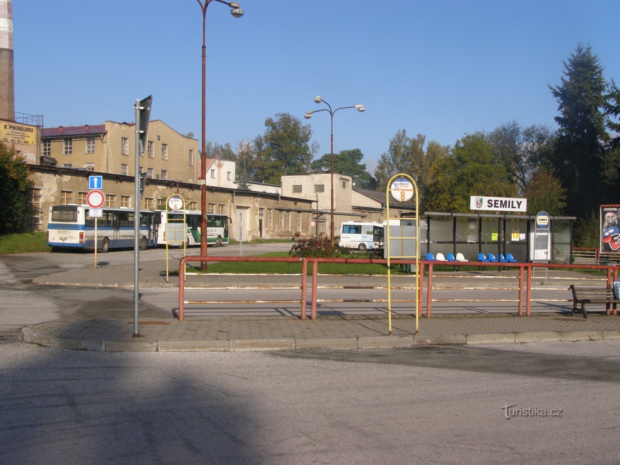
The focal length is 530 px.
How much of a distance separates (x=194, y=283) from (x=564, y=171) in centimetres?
5220

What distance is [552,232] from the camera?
30172 mm

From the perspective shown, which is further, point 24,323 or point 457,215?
point 457,215

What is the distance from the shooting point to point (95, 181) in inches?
833

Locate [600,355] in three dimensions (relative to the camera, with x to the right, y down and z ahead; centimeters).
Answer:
(471, 199, 860)

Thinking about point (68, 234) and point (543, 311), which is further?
point (68, 234)

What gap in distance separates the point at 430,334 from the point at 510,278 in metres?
4.58

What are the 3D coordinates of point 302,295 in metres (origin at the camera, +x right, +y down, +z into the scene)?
(-0.15, 1.25, 10.51)

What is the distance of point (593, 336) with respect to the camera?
399 inches

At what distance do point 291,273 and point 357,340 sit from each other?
514 inches

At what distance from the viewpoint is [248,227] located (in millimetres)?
56938

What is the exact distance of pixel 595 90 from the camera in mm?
58750

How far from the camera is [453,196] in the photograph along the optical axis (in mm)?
60594

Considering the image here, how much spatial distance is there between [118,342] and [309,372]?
3053 mm

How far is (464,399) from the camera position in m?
6.03

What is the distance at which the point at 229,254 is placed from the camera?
1324 inches

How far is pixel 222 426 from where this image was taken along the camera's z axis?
4.97 meters

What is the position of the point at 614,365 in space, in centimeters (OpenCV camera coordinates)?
(452, 197, 790)

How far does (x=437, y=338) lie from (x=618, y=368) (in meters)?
2.71

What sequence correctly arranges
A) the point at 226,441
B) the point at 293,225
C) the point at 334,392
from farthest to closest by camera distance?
the point at 293,225 > the point at 334,392 > the point at 226,441

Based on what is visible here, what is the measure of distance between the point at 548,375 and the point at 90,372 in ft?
19.8

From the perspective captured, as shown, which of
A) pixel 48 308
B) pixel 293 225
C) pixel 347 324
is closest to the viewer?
pixel 347 324
